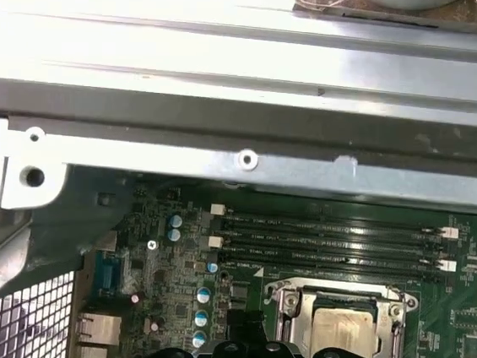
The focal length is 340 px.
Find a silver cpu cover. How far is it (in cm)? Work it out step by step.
Location: (357, 317)
Endpoints: (278, 313), (403, 329)
Span in the image = √((403 − 278)² + (329 − 313)²) = 126 px
Real span ≈ 8.2 cm
Distance = focal length × real span ÷ span in the image = 340 × 8.2 ÷ 126 = 22.1 cm
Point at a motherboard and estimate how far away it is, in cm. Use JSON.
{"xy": [389, 284], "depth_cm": 22.2}
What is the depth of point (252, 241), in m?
0.223
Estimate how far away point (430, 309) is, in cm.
22.2
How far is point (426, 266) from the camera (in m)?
0.217
